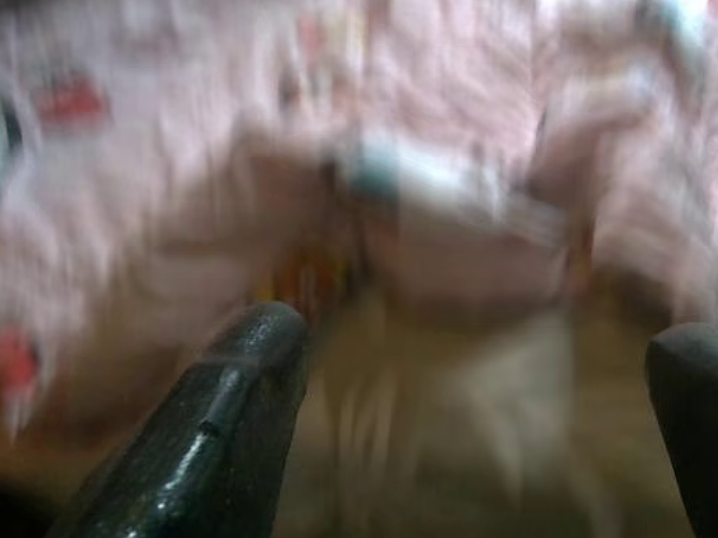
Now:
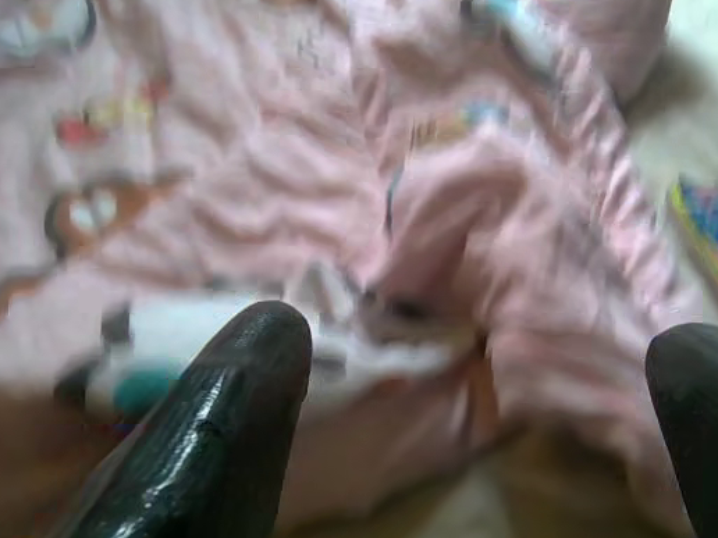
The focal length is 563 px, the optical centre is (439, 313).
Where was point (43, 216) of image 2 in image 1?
[278, 76]
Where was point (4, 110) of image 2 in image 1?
[262, 2]
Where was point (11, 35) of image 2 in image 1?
out of view
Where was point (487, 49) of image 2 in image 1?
[650, 26]
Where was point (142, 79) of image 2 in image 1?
[364, 2]
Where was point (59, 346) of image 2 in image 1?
[319, 120]
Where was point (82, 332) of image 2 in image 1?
[333, 119]
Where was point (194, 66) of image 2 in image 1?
out of view
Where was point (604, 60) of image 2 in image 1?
out of view
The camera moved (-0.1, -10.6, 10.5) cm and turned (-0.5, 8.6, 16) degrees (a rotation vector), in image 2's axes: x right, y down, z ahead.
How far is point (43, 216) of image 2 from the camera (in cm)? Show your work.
Match in image 1: (278, 76)
Lens distortion: small
Corrected for the turn = (278, 76) rotated by (0.5, -8.6, -16) degrees = (116, 124)
Parallax in y = 124 - 216 = -92 px
Pixels from centre = 124 - 313 = -189 px
Depth = (focal length * move down - pixels from centre * move ahead) / parallax = (563 * (-10.6) - (-189) * 10.5) / (-92) = (-5967.8 - (-1984.5)) / (-92) = -3983.3 / (-92) = 43.3 cm
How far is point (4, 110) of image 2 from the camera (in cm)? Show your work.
Match in image 1: (262, 2)
Lens distortion: small
Corrected for the turn = (262, 2) rotated by (0.5, -8.6, -16) degrees = (75, 50)
Parallax in x = 75 - 4 = 71 px
Pixels from centre = 75 - 439 = -364 px
Depth = (focal length * move right - pixels from centre * move ahead) / parallax = (563 * (-0.1) - (-364) * 10.5) / 71 = (-56.3 - (-3822)) / 71 = 3765.7 / 71 = 53.0 cm
